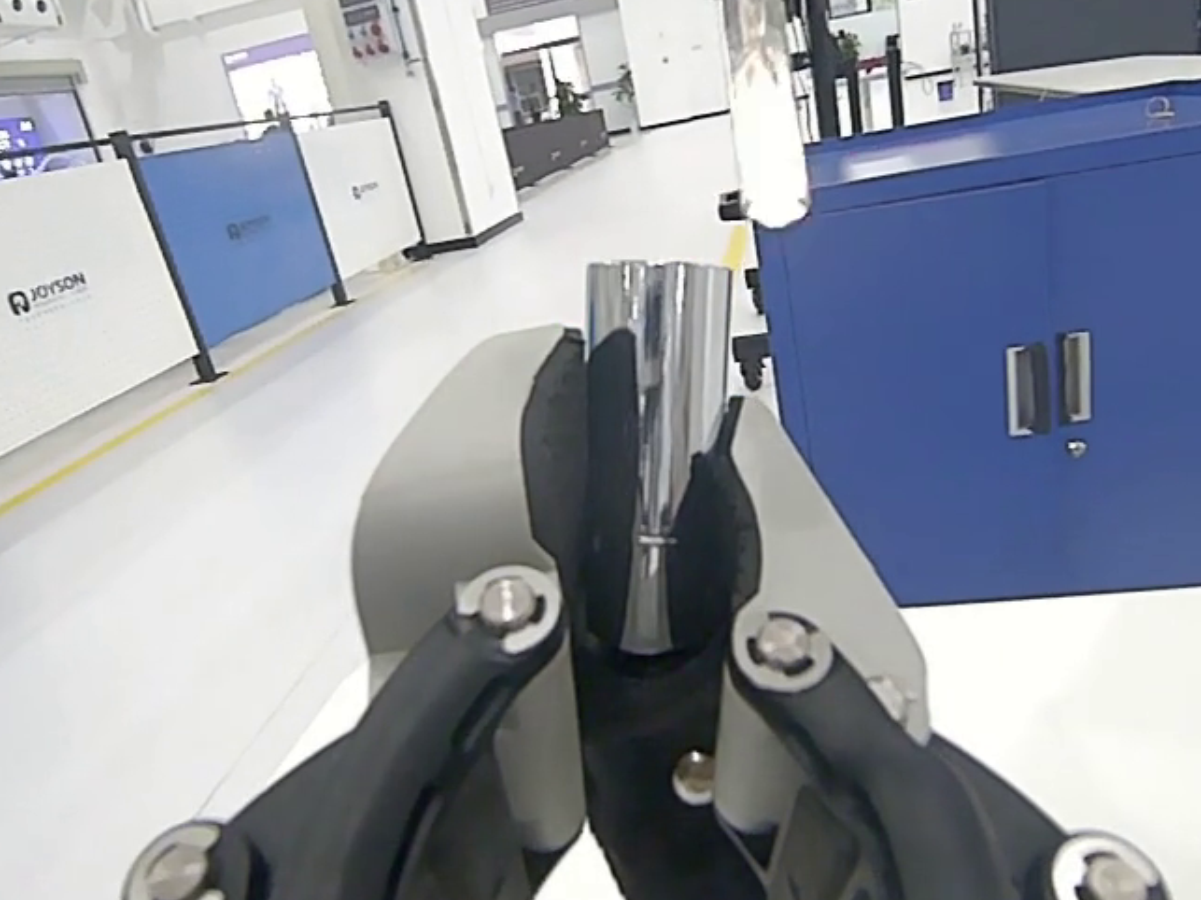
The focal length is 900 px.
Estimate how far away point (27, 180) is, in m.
3.380
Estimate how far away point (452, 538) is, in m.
0.094
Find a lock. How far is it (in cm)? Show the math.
Location: (660, 357)
Edges: (647, 652), (660, 262)
Size in the image = sqrt((660 - 647)^2 + (652 - 262)^2) = 390 px
True size ≈ 4.9 cm
Depth = focal length * true size / size in the image = 900 * 4.9 / 390 = 11.3 cm
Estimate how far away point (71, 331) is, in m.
3.538
